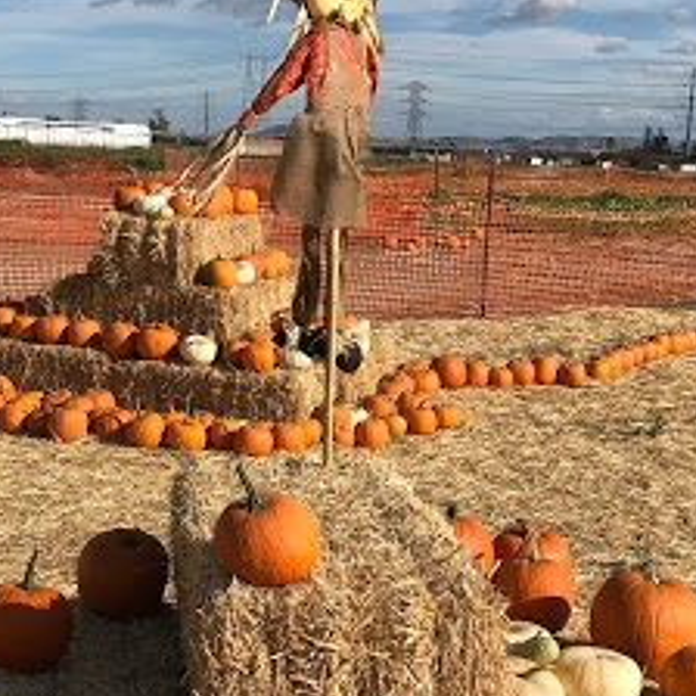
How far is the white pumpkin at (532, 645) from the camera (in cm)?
409.4
